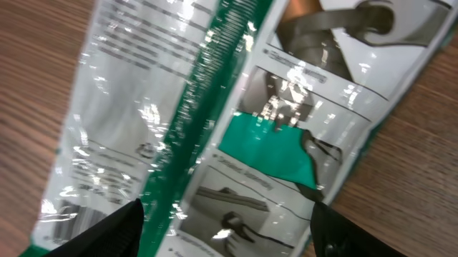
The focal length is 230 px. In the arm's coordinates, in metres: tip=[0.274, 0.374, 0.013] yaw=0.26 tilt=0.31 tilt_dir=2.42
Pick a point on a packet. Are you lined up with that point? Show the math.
Packet: pixel (230, 177)
Going straight down, the gripper lands at: (230, 201)
Gap right in the image ≈ 0.000 m
Gap up in the image ≈ 0.011 m
Image right, in the arm's axes = (cos(yaw), sin(yaw)) = (cos(0.26), sin(0.26)) = (0.966, 0.257)
Image up, in the arm's axes = (-sin(yaw), cos(yaw)) = (-0.257, 0.966)
Move = gap right × image right + gap up × image up = 0.000 × (0.966, 0.257) + 0.011 × (-0.257, 0.966) = (-0.003, 0.011) m
Target = tip + move = (0.274, 0.374) + (-0.003, 0.011) = (0.271, 0.385) m
Distance to move = √((-0.003)² + 0.011²) = 0.011 m
Lined up (within 0.02 m)? 0.011 < 0.02, so yes
